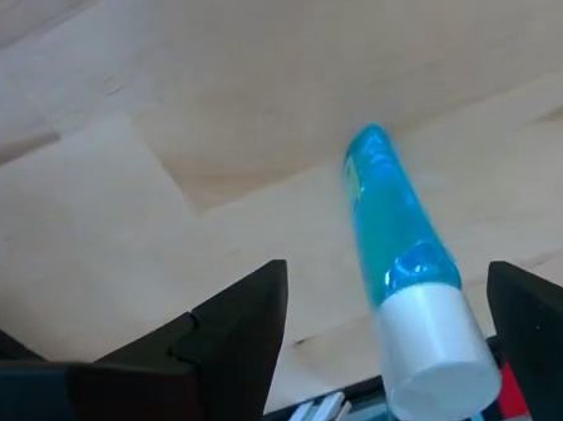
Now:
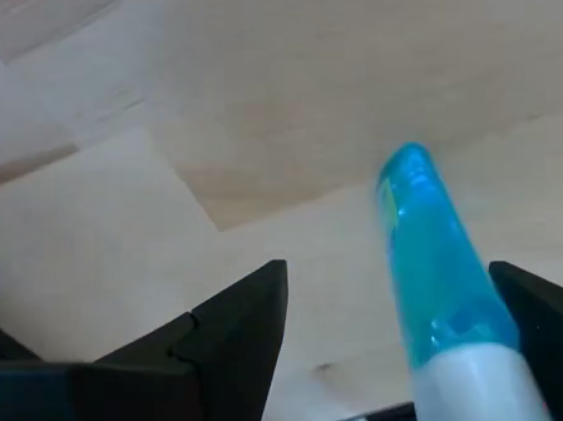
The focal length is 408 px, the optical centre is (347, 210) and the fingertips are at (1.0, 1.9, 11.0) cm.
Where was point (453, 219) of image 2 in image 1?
[409, 195]
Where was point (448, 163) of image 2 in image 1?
[404, 141]
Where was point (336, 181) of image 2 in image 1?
[306, 160]
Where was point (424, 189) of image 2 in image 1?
[382, 167]
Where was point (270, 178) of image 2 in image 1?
[244, 160]
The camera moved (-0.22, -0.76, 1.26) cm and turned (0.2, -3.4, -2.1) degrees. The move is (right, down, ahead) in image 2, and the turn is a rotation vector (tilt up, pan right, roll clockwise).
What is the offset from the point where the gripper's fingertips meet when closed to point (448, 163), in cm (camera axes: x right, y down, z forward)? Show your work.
In image 1: (404, 141)
Lens distortion: small
With the camera's turn undone = (404, 141) rotated by (-0.2, 3.4, 2.1) degrees = (431, 144)
Parallax in y = 144 − 163 = -19 px
Pixels from centre = 144 − 210 = -66 px
Depth = (focal length × move down − pixels from centre × move ahead) ÷ parallax = (408 × (-0.76) − (-66) × 1.26) ÷ (-19) = (-310.08 − (-83.16)) ÷ (-19) = -226.92 ÷ (-19) = 11.9 cm
Right of the camera = (x − centre x) × depth ÷ focal length = (448 − 347) × 11.9 ÷ 408 = 2.9 cm
Down from the camera = (y − centre y) × depth ÷ focal length = (163 − 210) × 11.9 ÷ 408 = -1.4 cm
Offset = (right, down, depth) − fingertips = (2.9, -1.4, 11.9) − (1.0, 1.9, 11.0) = (1.9, -3.3, 0.9) cm
Between the fingers? no
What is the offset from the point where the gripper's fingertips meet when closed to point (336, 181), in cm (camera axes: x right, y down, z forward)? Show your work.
In image 1: (306, 160)
Lens distortion: small
With the camera's turn undone = (306, 160) rotated by (-0.2, 3.4, 2.1) degrees = (332, 161)
Parallax in y = 161 − 181 = -20 px
Pixels from centre = 161 − 210 = -49 px
Depth = (focal length × move down − pixels from centre × move ahead) ÷ parallax = (408 × (-0.76) − (-49) × 1.26) ÷ (-20) = (-310.08 − (-61.74)) ÷ (-20) = -248.34 ÷ (-20) = 12.4 cm
Right of the camera = (x − centre x) × depth ÷ focal length = (336 − 347) × 12.4 ÷ 408 = -0.3 cm
Down from the camera = (y − centre y) × depth ÷ focal length = (181 − 210) × 12.4 ÷ 408 = -0.9 cm
Offset = (right, down, depth) − fingertips = (-0.3, -0.9, 12.4) − (1.0, 1.9, 11.0) = (-1.3, -2.8, 1.4) cm
Between the fingers? no
